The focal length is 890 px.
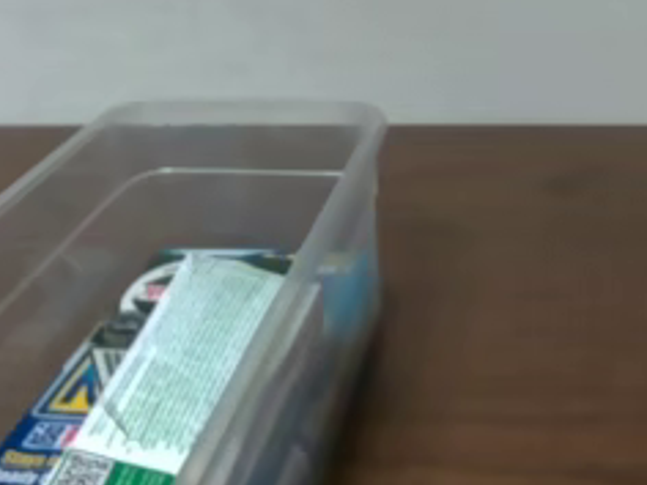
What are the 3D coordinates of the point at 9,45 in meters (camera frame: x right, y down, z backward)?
(-0.212, -0.137, -0.665)

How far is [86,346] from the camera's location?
38.4 centimetres

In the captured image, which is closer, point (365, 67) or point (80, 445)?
point (80, 445)

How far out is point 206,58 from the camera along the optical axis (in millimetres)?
631

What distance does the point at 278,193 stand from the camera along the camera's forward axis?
422 mm

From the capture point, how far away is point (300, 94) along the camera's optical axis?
0.629 m

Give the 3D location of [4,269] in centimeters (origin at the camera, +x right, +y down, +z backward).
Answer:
(-11.5, 1.0, -35.5)

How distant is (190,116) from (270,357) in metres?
0.179

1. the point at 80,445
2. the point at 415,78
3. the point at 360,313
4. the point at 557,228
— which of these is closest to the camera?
the point at 80,445

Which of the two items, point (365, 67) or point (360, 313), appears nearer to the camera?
point (360, 313)

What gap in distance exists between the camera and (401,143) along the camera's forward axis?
60.5cm

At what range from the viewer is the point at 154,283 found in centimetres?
37.1

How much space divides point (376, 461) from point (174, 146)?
17.0cm

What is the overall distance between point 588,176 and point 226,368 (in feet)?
1.048

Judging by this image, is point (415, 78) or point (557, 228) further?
point (415, 78)

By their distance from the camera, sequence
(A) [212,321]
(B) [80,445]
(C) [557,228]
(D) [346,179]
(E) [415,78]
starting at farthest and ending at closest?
(E) [415,78]
(C) [557,228]
(D) [346,179]
(A) [212,321]
(B) [80,445]

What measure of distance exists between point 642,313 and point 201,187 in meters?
0.216

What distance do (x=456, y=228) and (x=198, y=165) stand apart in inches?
5.98

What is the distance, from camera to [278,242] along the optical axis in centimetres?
44.1

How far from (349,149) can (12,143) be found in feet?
1.183

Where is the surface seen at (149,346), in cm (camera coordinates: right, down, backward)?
(-5.4, 3.3, -30.0)

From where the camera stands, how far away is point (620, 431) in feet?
1.117

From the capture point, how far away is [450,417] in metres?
0.364
